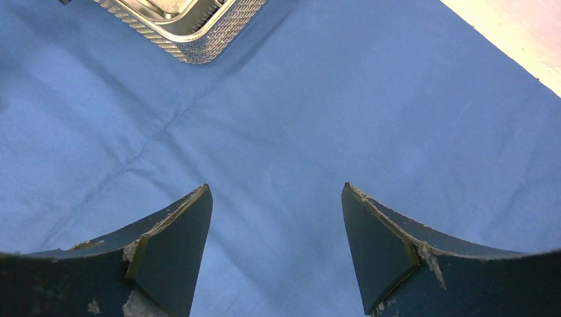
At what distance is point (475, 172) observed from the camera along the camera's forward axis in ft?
1.048

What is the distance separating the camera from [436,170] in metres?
0.316

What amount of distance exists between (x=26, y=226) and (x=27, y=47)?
190mm

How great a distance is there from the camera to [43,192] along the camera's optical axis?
0.911 feet

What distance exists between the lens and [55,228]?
27.2cm

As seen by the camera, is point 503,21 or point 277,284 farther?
point 503,21

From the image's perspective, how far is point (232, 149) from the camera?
302 mm

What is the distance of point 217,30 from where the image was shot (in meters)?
0.274

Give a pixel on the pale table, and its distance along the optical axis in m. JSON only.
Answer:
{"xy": [522, 40], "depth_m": 0.360}

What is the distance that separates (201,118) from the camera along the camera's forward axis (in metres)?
0.306

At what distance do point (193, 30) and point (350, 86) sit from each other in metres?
0.179

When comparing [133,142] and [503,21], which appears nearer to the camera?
[133,142]

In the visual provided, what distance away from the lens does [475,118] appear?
1.092 feet

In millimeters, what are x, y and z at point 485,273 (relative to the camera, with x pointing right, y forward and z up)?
(34, 46, -19)

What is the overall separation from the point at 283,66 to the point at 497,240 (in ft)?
0.991

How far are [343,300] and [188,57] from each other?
29.1cm

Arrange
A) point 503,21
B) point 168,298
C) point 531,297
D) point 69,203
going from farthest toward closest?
point 503,21 > point 69,203 > point 168,298 > point 531,297

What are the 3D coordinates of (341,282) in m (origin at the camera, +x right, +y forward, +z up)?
(0.062, 0.285, -0.123)
